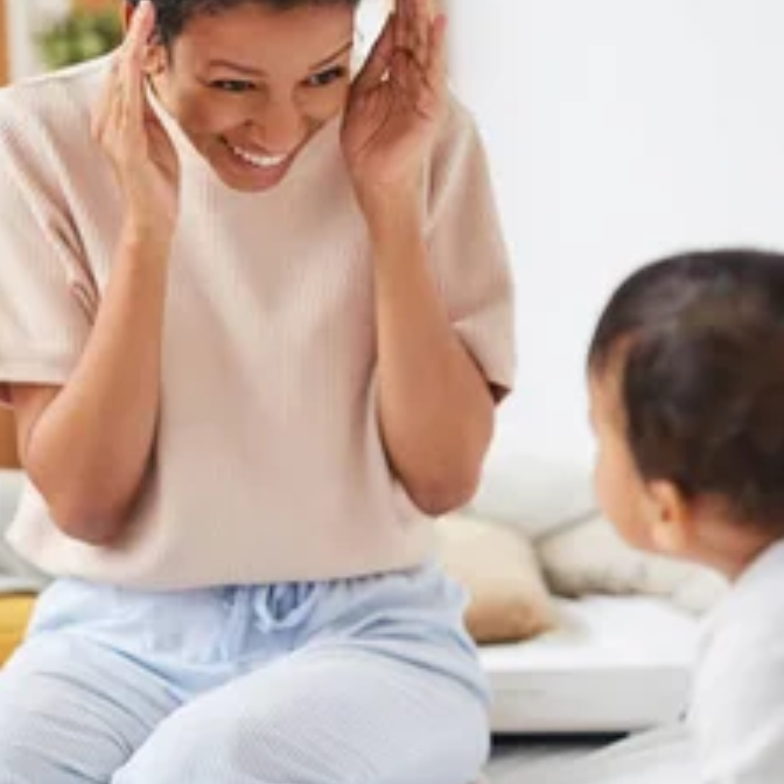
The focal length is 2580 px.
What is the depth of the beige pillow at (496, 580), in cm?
245.7
